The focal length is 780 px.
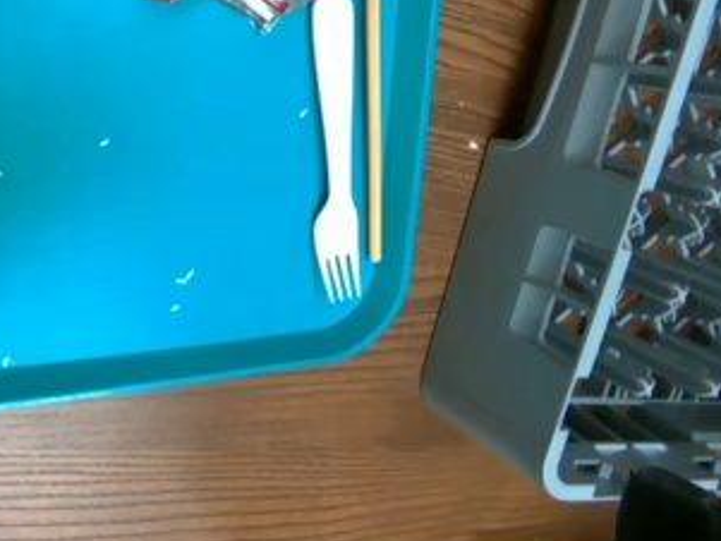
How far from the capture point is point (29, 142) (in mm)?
324

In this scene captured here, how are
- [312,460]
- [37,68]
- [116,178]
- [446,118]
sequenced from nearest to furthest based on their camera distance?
[37,68]
[116,178]
[446,118]
[312,460]

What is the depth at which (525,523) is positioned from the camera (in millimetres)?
578

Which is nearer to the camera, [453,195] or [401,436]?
[453,195]

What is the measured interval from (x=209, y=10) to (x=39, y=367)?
188mm

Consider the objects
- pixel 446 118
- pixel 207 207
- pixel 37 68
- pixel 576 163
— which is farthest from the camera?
pixel 446 118

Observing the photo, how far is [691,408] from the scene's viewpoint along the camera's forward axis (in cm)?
57.0

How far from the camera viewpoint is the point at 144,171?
354 millimetres

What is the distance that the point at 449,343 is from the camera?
47.1 cm

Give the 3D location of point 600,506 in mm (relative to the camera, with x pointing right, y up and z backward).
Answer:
(172, -172, -609)

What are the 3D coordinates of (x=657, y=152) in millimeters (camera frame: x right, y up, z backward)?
(133, 54, -371)

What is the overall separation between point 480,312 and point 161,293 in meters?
0.180

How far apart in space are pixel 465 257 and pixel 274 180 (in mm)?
132

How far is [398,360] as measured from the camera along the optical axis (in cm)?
47.5

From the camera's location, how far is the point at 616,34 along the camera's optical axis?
1.289ft

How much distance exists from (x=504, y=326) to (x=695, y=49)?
16.5 cm

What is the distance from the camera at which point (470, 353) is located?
0.457 meters

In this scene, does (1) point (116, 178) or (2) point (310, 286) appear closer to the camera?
(1) point (116, 178)

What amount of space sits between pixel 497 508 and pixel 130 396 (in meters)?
0.283

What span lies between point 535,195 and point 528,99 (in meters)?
0.066

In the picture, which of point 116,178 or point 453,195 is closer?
point 116,178

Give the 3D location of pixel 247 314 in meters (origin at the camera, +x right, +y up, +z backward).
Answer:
(-0.060, -0.023, -0.408)

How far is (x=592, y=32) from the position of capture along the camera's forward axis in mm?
399
